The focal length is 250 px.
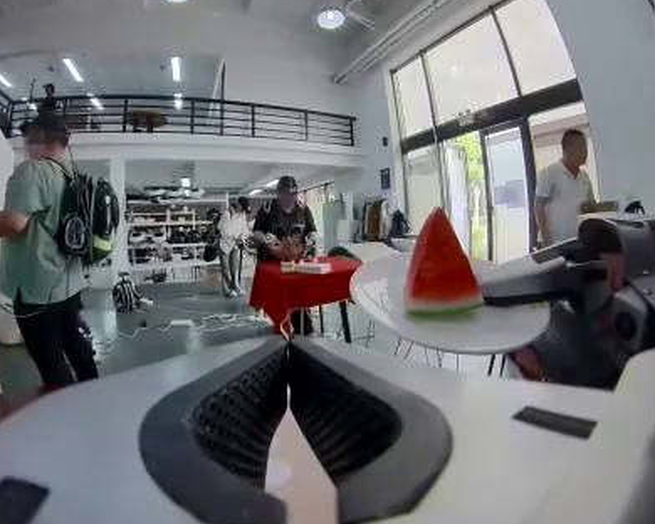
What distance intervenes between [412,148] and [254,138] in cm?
300.3

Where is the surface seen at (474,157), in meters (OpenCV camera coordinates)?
(2.475, -1.612, 3.798)

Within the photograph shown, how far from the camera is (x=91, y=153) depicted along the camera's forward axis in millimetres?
2784

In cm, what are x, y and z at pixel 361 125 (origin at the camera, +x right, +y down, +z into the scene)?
(83.9, -296.0, 513.7)

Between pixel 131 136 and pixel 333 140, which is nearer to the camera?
pixel 131 136

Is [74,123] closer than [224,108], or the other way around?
[74,123]

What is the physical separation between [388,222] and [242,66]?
14.138ft

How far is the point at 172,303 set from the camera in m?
2.995

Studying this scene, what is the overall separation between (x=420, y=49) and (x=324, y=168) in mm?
3124

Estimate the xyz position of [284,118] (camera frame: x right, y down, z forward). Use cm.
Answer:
(-80.9, -290.1, 459.9)

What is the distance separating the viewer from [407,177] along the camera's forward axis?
15.989ft

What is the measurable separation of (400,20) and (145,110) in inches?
195.70

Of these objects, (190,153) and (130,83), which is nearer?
(190,153)

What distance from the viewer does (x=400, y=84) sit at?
4.445 metres

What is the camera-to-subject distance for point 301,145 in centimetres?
457.7

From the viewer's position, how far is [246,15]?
3612 millimetres

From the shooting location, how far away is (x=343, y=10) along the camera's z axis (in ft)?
10.645

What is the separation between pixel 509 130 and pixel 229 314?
4.553 metres

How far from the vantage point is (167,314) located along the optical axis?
102.60 inches

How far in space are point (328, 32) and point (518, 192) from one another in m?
5.129

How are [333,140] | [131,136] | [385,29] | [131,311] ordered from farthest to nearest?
1. [333,140]
2. [385,29]
3. [131,136]
4. [131,311]

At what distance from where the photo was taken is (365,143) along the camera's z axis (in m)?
5.197

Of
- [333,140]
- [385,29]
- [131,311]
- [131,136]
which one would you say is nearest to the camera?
[131,311]
